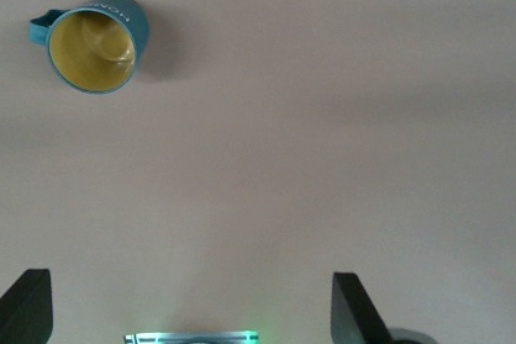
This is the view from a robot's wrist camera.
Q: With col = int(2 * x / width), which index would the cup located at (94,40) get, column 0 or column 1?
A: Column 0.
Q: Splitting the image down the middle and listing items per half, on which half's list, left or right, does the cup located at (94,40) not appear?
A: Right.
